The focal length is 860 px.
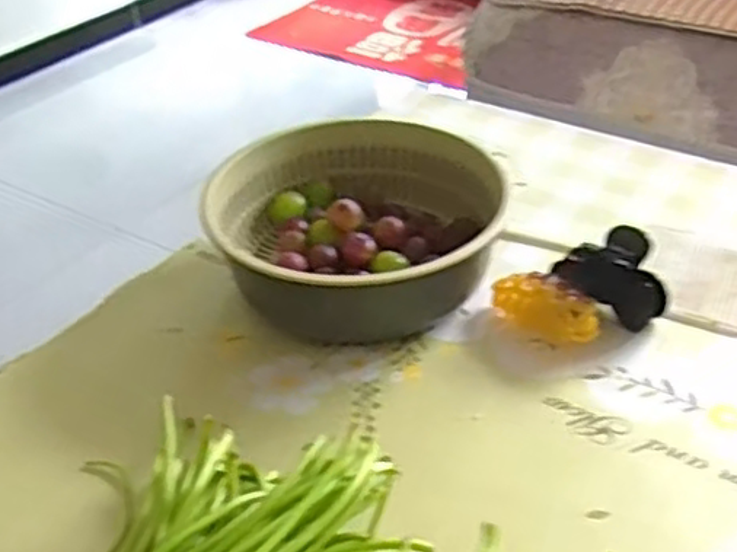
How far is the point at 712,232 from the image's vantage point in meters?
0.714

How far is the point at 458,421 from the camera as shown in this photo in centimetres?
55.4

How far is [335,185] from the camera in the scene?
73.3 cm

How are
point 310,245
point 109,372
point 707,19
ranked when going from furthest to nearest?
point 707,19 > point 310,245 > point 109,372

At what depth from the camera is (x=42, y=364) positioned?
1.974 ft

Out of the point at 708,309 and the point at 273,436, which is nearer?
the point at 273,436

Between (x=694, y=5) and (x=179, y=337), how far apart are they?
3.253ft

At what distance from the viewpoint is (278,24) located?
101.85 inches

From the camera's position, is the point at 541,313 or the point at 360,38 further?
the point at 360,38

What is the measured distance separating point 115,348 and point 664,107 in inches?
35.48

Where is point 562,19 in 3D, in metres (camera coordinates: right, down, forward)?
(0.282, -0.372, 1.263)

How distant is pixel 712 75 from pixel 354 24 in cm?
153.9

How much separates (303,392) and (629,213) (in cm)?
33.8

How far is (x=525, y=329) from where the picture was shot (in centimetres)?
61.1

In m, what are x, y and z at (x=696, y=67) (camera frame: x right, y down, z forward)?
(0.454, -0.288, 1.200)

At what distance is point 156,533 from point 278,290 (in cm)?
21.5

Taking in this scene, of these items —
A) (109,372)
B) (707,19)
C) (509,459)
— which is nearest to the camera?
(509,459)

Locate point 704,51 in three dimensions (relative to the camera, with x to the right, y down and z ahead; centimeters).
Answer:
(46.4, -31.0, 120.1)

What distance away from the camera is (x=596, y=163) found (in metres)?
0.795

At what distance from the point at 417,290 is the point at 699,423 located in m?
0.213

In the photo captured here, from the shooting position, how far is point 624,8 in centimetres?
128.0

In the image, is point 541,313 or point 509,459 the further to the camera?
point 541,313

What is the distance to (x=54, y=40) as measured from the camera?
7.770ft
